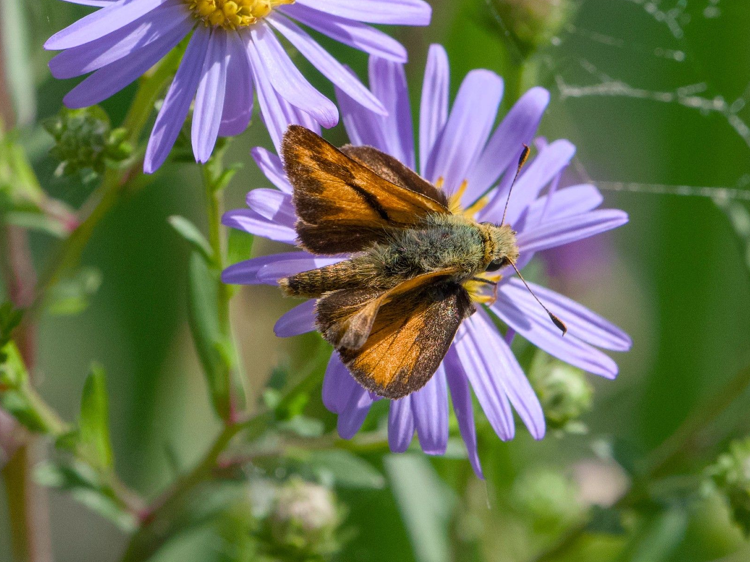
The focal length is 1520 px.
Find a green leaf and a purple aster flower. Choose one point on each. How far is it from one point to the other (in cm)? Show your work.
Green leaf: at (15, 39), depth ≈ 12.1 cm
Purple aster flower: at (480, 194), depth ≈ 10.2 cm
Difference in the image plane ≈ 3.6 cm
Depth difference = 12.1 - 10.2 = 1.9 cm
Distance = sqrt(difference in the image plane^2 + depth difference^2) = sqrt(3.6^2 + 1.9^2) = 4.1 cm
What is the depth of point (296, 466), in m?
0.10
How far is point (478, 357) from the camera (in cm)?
9.4
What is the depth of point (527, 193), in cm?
9.9
